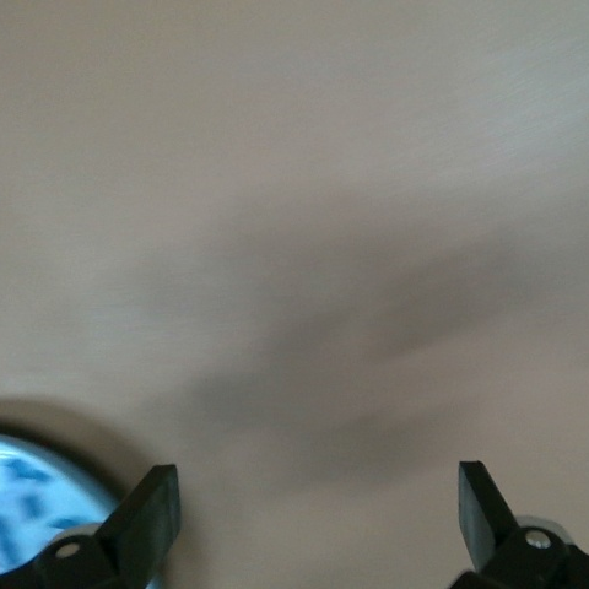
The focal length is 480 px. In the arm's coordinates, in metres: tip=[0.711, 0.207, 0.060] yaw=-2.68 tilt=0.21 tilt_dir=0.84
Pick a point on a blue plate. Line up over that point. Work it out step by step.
Blue plate: pixel (19, 460)
Spot straight below the gripper: (354, 395)
Error right in the image ≈ -0.176 m
Error up in the image ≈ -0.039 m
Image right, in the arm's axes = (cos(yaw), sin(yaw)) = (cos(-2.68), sin(-2.68)) = (-0.895, -0.445)
Image up, in the arm's axes = (-sin(yaw), cos(yaw)) = (0.445, -0.895)
Move = error right × image right + error up × image up = -0.176 × (-0.895, -0.445) + (-0.039) × (0.445, -0.895) = (0.140, 0.113) m
Goal = tip + move = (0.711, 0.207) + (0.140, 0.113) = (0.851, 0.320) m
Length of the move = √(0.140² + 0.113²) = 0.180 m
Lined up already (within 0.02 m)? 0.180 ≥ 0.02, so no
